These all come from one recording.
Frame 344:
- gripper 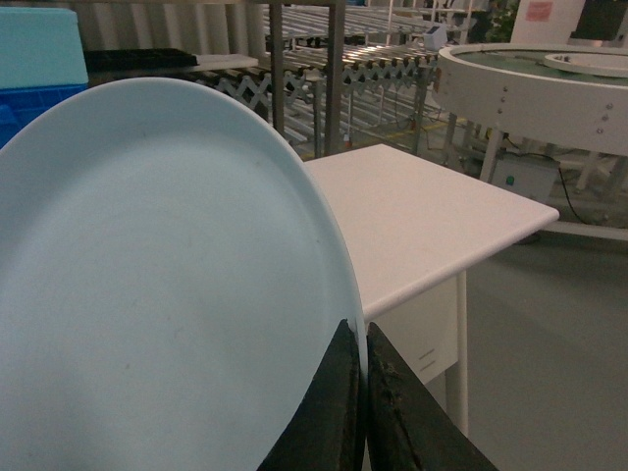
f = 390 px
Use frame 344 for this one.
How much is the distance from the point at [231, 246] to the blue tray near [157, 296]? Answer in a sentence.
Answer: Measured in 3D, the distance from the point at [231, 246] to the blue tray near [157, 296] is 0.033 metres.
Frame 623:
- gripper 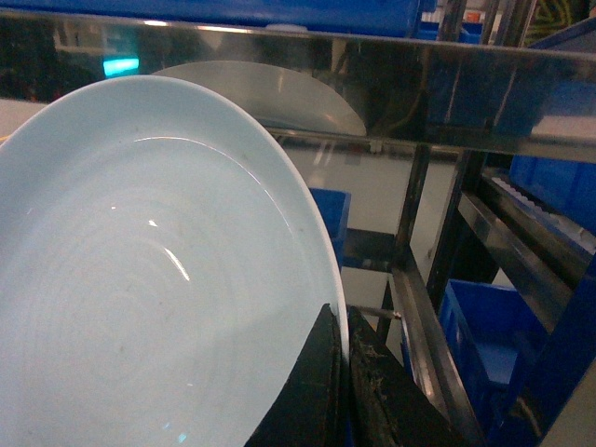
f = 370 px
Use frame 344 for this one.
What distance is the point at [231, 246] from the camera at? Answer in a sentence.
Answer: Looking through the camera, the point at [231, 246] is about 0.127 metres away.
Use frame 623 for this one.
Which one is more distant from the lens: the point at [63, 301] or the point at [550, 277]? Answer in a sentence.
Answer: Of the point at [63, 301] and the point at [550, 277], the camera is farther from the point at [550, 277].
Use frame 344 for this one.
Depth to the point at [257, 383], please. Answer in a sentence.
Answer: The point at [257, 383] has a depth from the camera of 0.117 metres.
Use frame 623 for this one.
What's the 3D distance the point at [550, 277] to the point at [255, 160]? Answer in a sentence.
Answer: Measured point to point, the point at [550, 277] and the point at [255, 160] are 0.498 metres apart.
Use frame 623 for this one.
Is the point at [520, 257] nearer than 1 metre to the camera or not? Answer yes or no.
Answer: Yes.
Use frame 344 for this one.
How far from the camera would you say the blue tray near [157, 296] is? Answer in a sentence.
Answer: Along the camera's viewing axis, the blue tray near [157, 296] is 0.134 metres out.
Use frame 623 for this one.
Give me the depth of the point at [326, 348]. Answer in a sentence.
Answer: The z-distance from the camera to the point at [326, 348] is 0.079 metres.
